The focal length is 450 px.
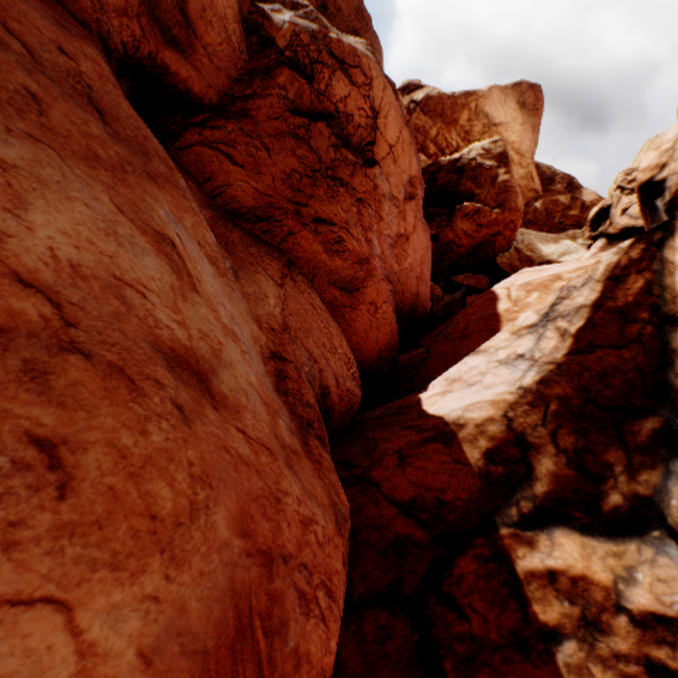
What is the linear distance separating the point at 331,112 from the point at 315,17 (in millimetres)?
5256

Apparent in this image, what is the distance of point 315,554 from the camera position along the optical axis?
590cm

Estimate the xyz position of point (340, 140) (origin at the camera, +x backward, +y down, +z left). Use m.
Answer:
(-18.63, -8.50, -0.07)

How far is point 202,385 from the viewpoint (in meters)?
5.66

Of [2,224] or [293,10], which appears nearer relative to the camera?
[2,224]

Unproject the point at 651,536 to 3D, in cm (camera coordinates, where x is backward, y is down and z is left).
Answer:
(-866, 368, -589)

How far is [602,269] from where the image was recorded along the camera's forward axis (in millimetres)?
10949

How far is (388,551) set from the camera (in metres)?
8.87

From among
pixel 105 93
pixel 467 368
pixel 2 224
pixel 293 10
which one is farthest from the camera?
pixel 293 10

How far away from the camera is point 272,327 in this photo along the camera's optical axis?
356 inches

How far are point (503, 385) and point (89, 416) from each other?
9.16m

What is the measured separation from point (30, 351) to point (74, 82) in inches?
264

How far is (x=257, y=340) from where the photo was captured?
815 centimetres

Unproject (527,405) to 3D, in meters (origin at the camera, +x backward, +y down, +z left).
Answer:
(-10.29, 1.47, -4.30)

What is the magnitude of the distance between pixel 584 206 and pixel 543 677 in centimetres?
5377

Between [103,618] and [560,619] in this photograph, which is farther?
[560,619]

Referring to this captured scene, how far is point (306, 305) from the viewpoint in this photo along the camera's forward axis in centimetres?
1165

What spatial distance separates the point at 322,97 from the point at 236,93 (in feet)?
13.3

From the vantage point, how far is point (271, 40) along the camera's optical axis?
17551mm

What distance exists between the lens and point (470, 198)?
125 ft

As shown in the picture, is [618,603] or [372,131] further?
[372,131]

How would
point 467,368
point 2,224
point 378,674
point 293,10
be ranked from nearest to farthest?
point 2,224, point 378,674, point 467,368, point 293,10

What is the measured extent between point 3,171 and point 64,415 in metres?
2.95
